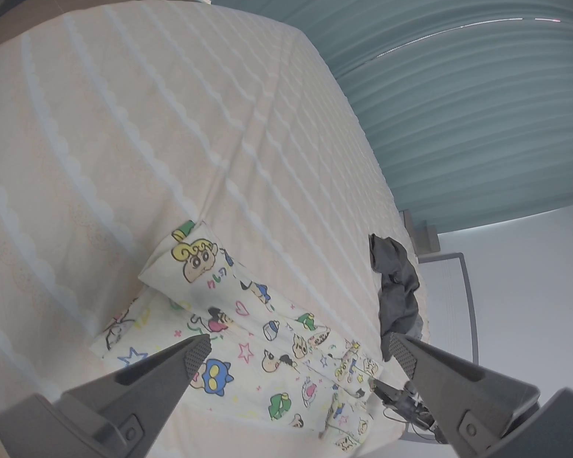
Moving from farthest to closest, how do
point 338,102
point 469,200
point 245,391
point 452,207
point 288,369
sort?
point 452,207 > point 469,200 > point 338,102 > point 288,369 > point 245,391

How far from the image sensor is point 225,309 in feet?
0.630

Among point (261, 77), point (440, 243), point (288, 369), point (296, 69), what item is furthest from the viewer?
point (440, 243)

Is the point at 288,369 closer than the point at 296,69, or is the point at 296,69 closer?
the point at 288,369

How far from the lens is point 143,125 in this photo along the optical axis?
18.2 cm

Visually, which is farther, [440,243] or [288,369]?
[440,243]

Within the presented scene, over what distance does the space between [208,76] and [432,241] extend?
2.119 metres

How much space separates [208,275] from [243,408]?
0.564 feet

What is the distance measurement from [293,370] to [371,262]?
48.0 centimetres

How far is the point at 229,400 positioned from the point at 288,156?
1.358 ft

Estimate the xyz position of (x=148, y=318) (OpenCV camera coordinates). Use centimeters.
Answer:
(-12.3, 7.6, 13.7)

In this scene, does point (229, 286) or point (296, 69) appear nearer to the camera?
point (229, 286)

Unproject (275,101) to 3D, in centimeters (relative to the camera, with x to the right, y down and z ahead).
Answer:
(-2.8, -29.5, 39.8)

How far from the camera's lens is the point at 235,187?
0.267 m

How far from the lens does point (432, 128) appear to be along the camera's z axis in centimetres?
105.0

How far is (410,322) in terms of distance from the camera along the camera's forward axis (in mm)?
548

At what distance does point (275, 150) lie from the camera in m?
0.356

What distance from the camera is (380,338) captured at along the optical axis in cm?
55.9

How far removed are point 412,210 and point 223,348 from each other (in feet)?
6.566

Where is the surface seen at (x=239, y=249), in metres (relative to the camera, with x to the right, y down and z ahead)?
(-0.063, 0.027, 0.249)

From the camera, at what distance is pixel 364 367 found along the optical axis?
0.385 m

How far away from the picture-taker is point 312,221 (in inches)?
15.56

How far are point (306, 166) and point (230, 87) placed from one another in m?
0.229
